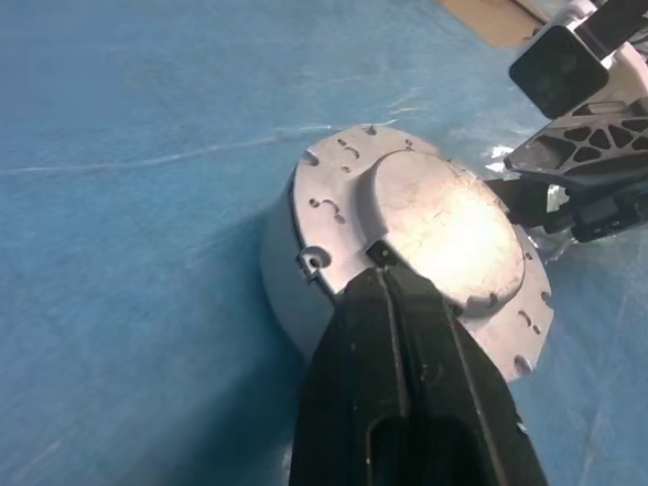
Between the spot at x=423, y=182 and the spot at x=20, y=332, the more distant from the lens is the spot at x=423, y=182.
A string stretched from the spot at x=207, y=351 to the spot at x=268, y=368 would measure 1.8 cm.
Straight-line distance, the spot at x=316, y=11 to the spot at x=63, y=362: 29.4 cm.
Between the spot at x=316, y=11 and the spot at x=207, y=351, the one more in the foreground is the spot at x=207, y=351.
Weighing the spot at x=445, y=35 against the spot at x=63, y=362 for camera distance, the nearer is the spot at x=63, y=362.
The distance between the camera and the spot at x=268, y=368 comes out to 12.4 cm.
